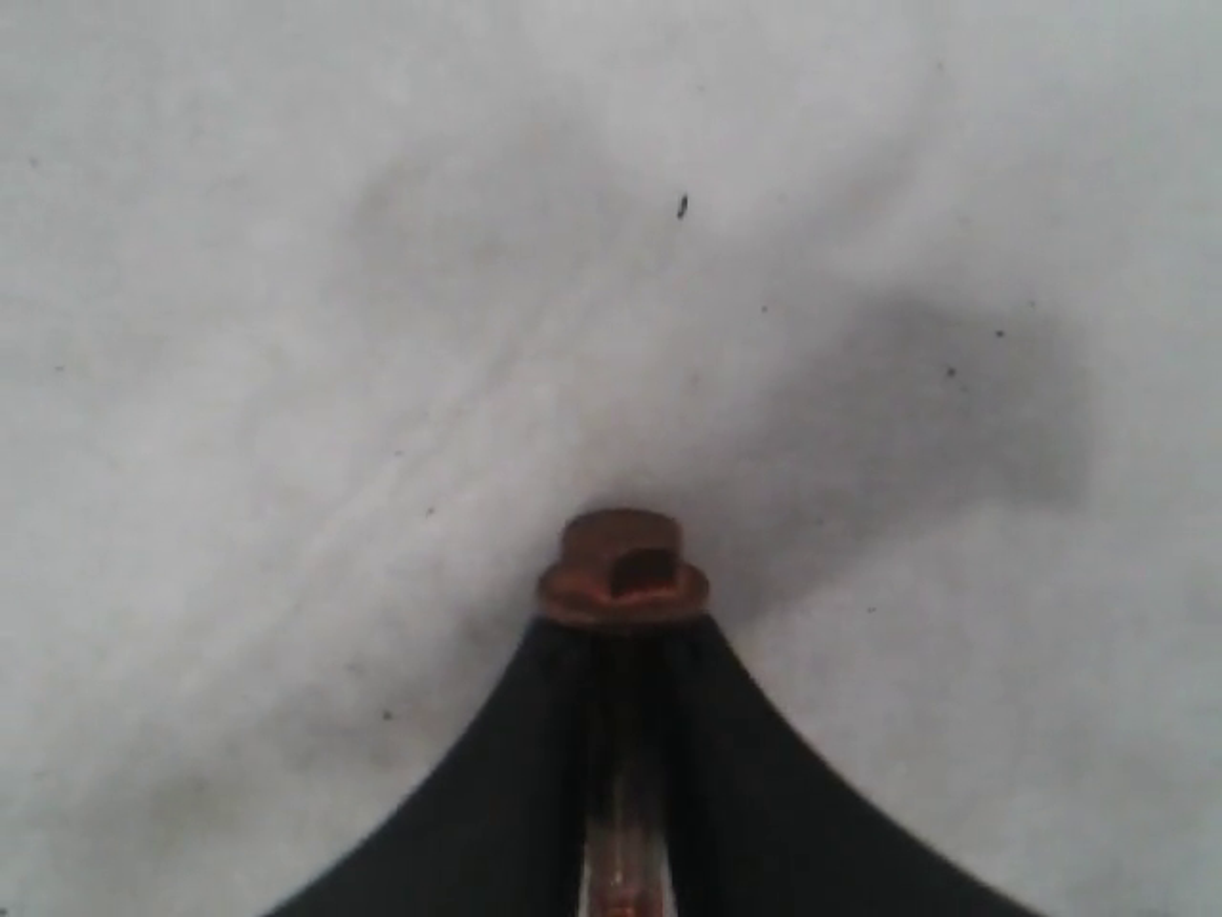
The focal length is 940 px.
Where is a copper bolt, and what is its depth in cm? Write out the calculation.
Pixel: (623, 568)
Edge pixels: (550, 568), (695, 568)
Size in the image = 695 − 550 = 145 px
Real size ≈ 1.8 cm
Depth = focal length × real size / size in the image = 940 × 1.8 / 145 = 11.7 cm
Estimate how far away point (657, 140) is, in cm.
11.5
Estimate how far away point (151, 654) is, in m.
0.115
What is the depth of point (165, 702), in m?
0.116
